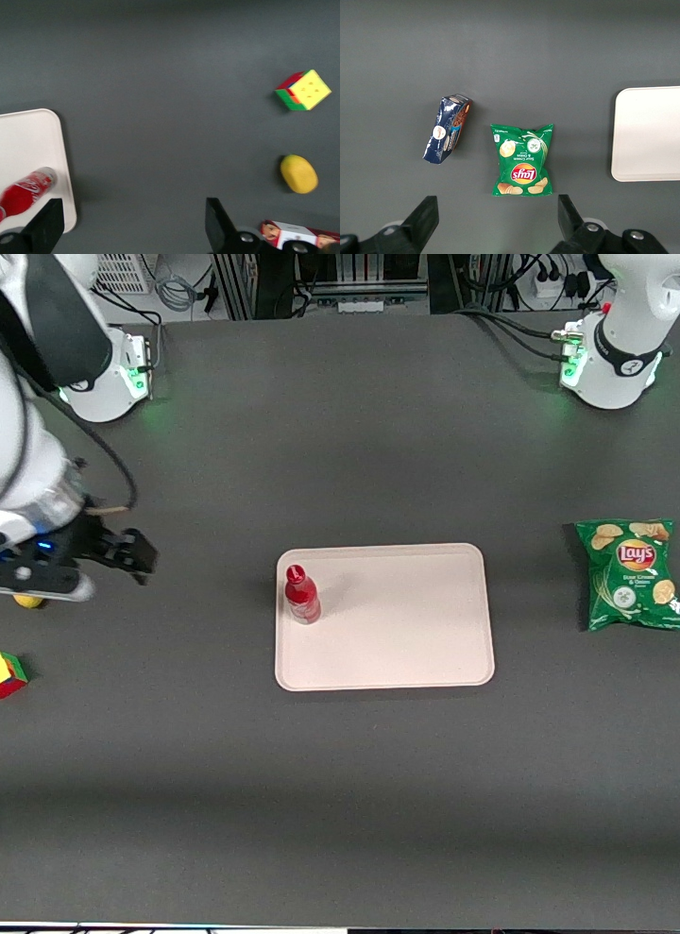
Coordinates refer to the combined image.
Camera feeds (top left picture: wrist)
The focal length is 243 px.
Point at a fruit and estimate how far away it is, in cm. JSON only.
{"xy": [298, 174], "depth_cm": 46.9}
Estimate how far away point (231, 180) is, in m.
0.513
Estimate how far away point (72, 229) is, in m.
0.515
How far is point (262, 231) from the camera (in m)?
0.516
